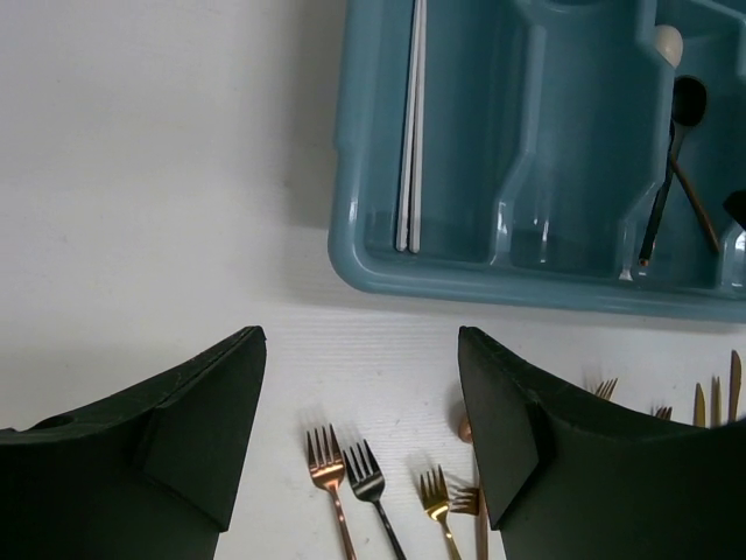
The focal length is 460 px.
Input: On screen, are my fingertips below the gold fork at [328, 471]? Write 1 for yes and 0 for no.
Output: 0
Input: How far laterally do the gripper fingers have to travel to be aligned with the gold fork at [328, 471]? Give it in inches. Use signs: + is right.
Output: -1.3
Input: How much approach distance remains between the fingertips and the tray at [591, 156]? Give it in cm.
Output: 26.1
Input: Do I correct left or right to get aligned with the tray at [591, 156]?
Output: right
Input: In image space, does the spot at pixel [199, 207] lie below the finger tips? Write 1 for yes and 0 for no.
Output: 0
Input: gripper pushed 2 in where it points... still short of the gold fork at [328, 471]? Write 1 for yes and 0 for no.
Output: 0
